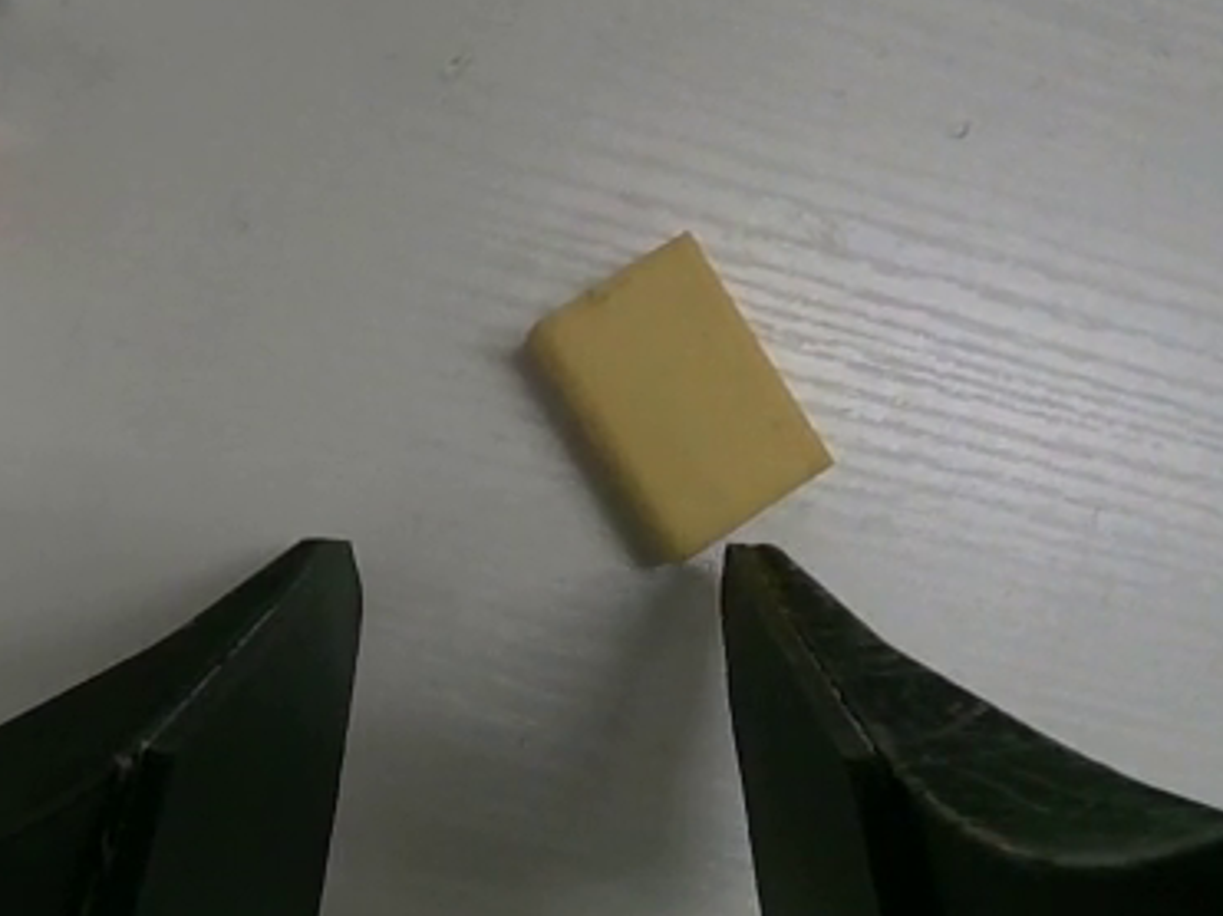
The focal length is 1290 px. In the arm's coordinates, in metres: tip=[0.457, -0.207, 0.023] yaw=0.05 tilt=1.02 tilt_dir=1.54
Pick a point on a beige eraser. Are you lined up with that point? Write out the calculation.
Beige eraser: pixel (654, 360)
Going straight down, the gripper lands at: (531, 568)
Offset right in the image ≈ 0.013 m
Offset up in the image ≈ 0.023 m
Image right, in the arm's axes = (cos(yaw), sin(yaw)) = (cos(0.05), sin(0.05)) = (0.999, 0.050)
Image up, in the arm's axes = (-sin(yaw), cos(yaw)) = (-0.050, 0.999)
Move = offset right · image right + offset up · image up = 0.013 · (0.999, 0.050) + 0.023 · (-0.050, 0.999) = (0.012, 0.024) m
New position = tip + move = (0.457, -0.207) + (0.012, 0.024) = (0.469, -0.183) m
Distance to move = √(0.012² + 0.024²) = 0.027 m
Lined up (within 0.02 m)? 0.027 ≥ 0.02, so no
